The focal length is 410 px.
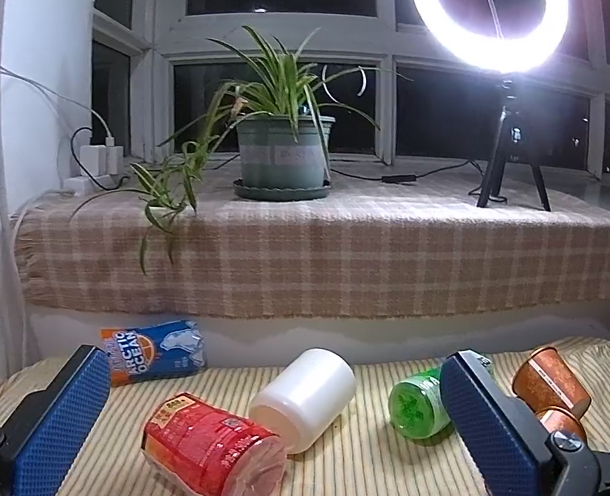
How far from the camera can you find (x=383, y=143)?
1196 mm

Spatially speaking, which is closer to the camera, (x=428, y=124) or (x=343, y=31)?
(x=343, y=31)

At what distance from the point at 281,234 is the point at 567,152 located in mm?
1358

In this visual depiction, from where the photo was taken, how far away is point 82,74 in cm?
63.3

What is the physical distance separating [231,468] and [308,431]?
10.1cm

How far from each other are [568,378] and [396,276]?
247 mm

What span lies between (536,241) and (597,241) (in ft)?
0.427

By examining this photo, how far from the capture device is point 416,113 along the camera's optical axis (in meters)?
1.195

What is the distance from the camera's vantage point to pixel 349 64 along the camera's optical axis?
1.146 m

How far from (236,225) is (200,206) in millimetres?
67

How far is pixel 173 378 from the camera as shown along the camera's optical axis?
0.460m

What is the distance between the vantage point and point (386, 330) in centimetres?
51.8

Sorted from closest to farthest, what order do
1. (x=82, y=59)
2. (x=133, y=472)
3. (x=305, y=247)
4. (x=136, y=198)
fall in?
(x=133, y=472) → (x=305, y=247) → (x=136, y=198) → (x=82, y=59)

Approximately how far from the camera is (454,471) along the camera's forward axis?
0.322 metres

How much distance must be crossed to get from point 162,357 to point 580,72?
1602mm

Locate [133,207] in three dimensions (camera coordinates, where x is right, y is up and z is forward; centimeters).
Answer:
(-22.0, 5.2, 48.9)

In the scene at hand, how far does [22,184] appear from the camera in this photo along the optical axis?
0.478 m

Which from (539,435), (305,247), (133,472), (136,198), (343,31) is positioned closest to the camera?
(539,435)

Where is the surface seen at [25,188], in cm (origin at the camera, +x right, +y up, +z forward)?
(-40.6, 8.5, 48.7)

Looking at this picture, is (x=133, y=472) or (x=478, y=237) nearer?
(x=133, y=472)

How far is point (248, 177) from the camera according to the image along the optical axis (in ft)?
1.879

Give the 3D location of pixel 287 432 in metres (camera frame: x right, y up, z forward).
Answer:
(-0.013, -0.163, 0.334)

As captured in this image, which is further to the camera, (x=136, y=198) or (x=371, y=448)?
(x=136, y=198)
